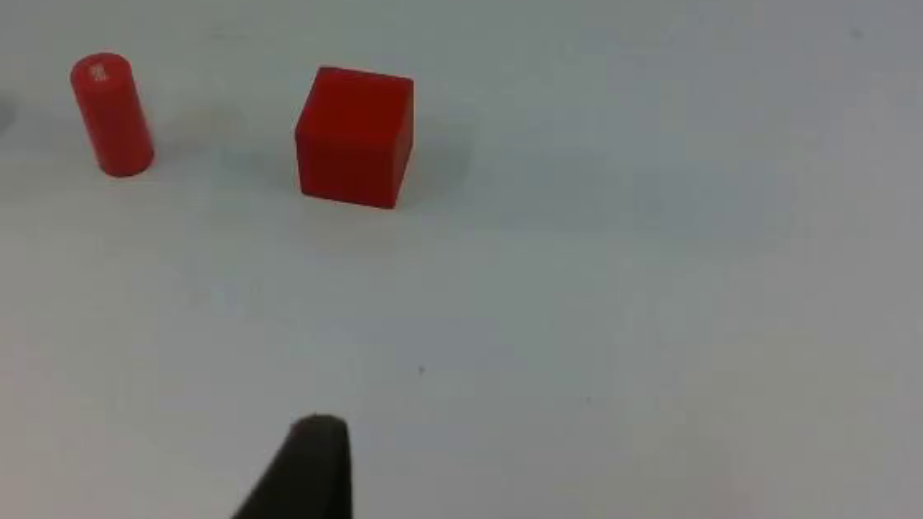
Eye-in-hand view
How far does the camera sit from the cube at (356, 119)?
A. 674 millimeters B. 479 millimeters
B
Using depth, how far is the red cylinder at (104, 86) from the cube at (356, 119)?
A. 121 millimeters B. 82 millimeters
A
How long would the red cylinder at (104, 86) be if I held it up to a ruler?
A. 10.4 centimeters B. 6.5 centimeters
B
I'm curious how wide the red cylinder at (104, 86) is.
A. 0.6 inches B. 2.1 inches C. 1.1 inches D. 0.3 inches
C
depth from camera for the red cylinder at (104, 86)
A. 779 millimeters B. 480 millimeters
B
